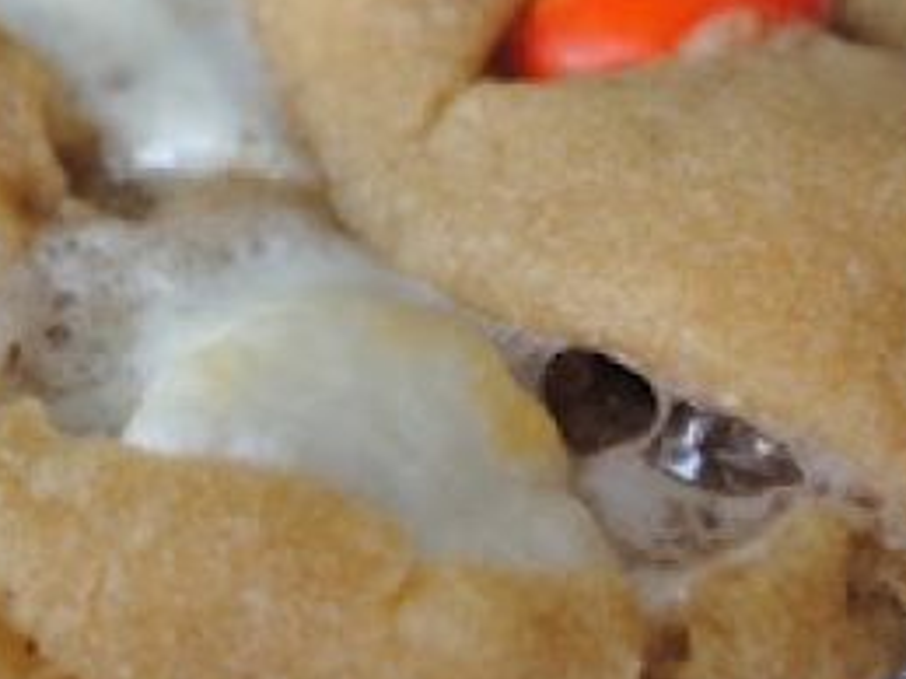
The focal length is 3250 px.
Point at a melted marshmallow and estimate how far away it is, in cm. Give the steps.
Position in the image: (306, 376)
Opposite edges: (47, 264), (606, 544)
Size in pixels = √((606 - 47)² + (544 - 264)²) = 625 px
Actual size ≈ 2.7 cm
Distance from the camera = focal length × actual size / size in pixels = 3250 × 2.7 / 625 = 14.0 cm
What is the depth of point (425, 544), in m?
0.134
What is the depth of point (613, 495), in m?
0.140
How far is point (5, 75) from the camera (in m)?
0.153
